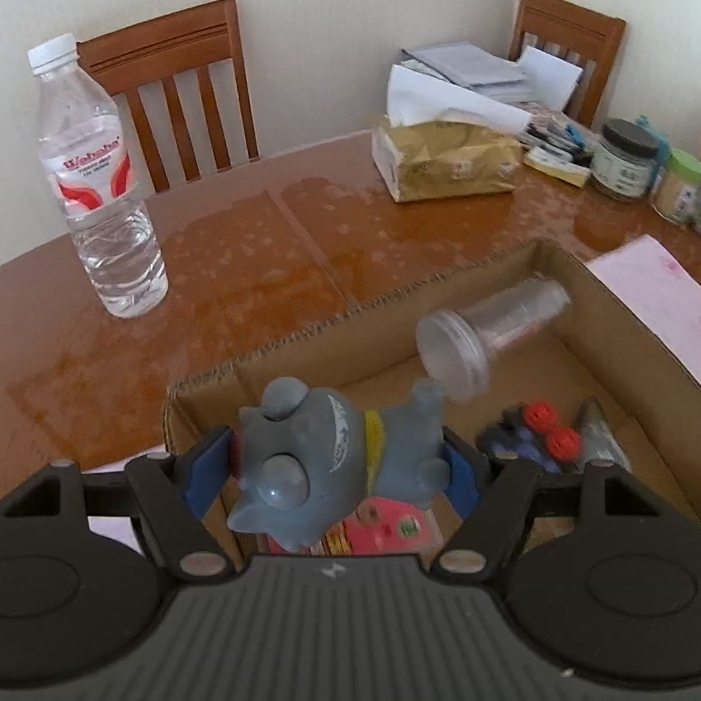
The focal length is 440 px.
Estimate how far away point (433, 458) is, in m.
0.120
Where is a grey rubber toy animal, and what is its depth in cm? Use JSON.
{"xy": [313, 456], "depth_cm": 11.7}
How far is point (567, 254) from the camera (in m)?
0.245
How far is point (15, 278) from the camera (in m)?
0.378
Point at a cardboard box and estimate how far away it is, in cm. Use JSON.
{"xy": [687, 451], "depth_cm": 18.7}
